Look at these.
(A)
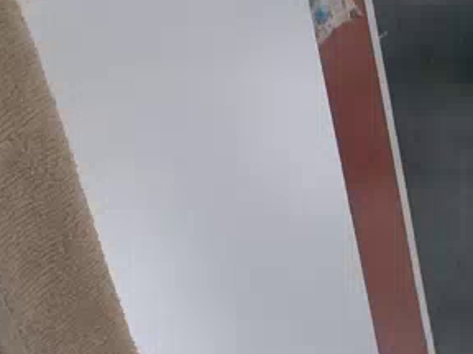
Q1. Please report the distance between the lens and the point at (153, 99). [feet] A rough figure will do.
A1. That's 1 ft.

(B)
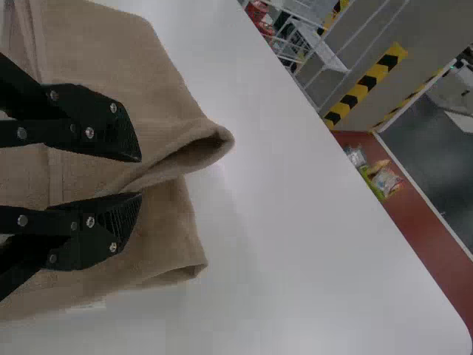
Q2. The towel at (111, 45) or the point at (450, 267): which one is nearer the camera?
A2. Looks like the towel at (111, 45).

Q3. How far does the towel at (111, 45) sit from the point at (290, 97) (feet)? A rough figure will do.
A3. Somewhere around 1 ft.

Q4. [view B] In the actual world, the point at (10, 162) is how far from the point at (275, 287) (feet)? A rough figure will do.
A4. Looks like 1 ft.

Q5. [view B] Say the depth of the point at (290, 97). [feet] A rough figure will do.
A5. Roughly 2 ft.

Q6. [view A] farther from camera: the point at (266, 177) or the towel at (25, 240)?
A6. The point at (266, 177) is further.

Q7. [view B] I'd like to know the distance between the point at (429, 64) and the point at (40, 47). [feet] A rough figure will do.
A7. 9 ft or so.

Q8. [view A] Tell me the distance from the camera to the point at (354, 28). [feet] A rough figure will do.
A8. Somewhere near 9 ft.

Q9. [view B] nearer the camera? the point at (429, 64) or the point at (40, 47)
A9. The nearer one is the point at (40, 47).

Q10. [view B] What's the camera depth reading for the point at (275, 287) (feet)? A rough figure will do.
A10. That's 1 ft.

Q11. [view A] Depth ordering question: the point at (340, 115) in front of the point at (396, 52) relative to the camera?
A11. Yes.

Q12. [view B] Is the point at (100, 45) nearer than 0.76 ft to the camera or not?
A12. No.

